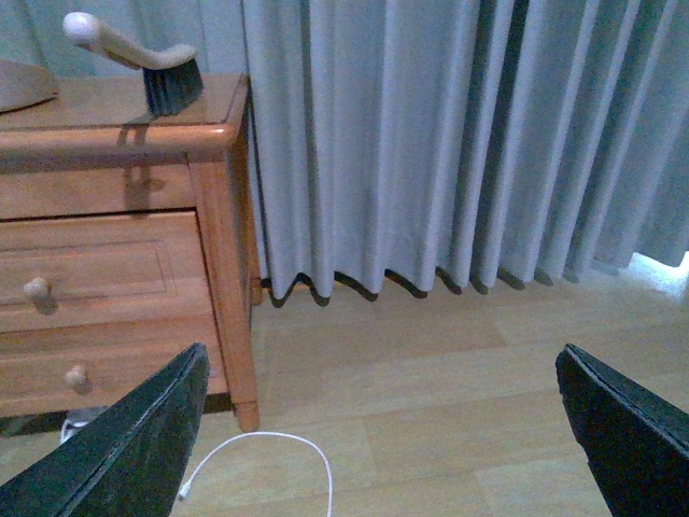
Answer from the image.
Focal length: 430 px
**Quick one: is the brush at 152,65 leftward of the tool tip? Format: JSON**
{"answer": true}

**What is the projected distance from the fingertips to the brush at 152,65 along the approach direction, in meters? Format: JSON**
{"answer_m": 0.399}

